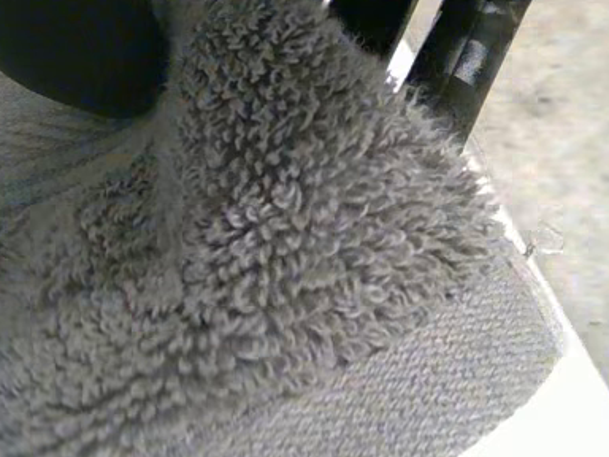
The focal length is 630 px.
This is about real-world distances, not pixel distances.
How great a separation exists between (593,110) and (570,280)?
0.146 m

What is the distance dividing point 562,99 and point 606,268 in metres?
0.147

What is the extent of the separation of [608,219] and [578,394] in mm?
144

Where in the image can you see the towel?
[202,321]

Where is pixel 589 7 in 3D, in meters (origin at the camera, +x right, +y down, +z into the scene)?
(0.235, -0.184, 0.533)

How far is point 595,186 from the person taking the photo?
553 millimetres

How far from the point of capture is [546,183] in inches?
22.49

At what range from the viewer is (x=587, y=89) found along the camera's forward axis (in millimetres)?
544

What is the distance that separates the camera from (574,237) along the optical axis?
1.861 ft

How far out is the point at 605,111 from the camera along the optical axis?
0.541 m

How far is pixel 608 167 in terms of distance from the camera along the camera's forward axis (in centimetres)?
54.7

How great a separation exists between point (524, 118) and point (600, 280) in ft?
0.494

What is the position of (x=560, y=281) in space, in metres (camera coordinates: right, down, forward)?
(0.221, 0.045, 0.579)

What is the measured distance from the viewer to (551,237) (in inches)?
22.72

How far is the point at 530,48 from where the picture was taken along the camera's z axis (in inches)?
22.02
